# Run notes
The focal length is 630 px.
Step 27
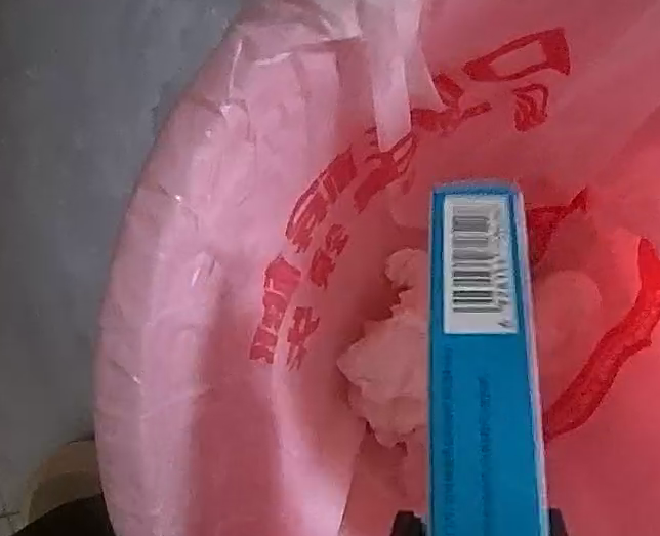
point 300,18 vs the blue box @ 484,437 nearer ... the blue box @ 484,437
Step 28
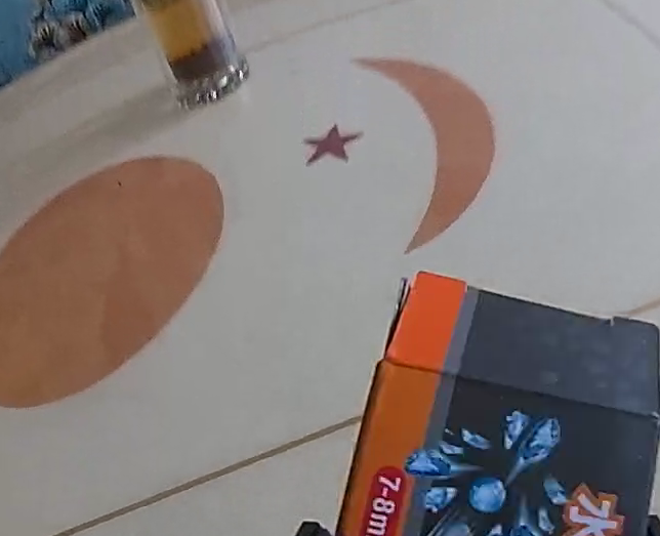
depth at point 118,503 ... 27.5cm
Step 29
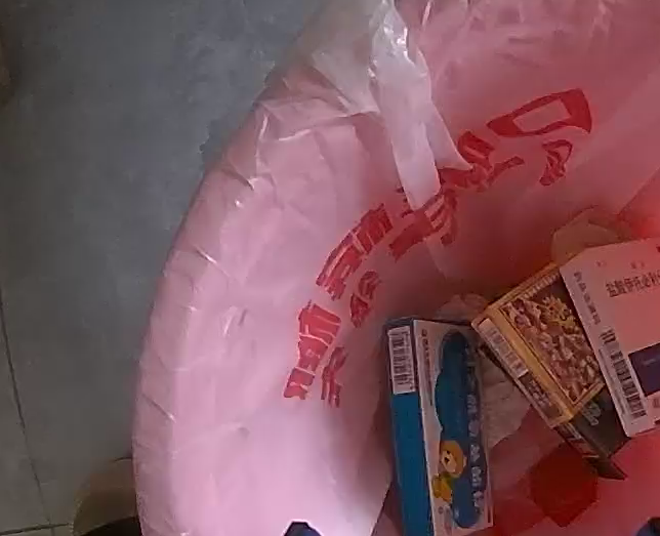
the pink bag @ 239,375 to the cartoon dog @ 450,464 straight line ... 16.6cm
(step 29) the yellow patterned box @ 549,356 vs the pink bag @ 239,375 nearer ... the pink bag
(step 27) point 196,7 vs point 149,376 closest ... point 149,376
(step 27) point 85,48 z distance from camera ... 41.0cm
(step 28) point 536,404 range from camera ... 9.8cm
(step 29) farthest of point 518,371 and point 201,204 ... point 518,371
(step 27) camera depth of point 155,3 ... 40.7cm
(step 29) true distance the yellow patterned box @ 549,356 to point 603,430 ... 4.5cm
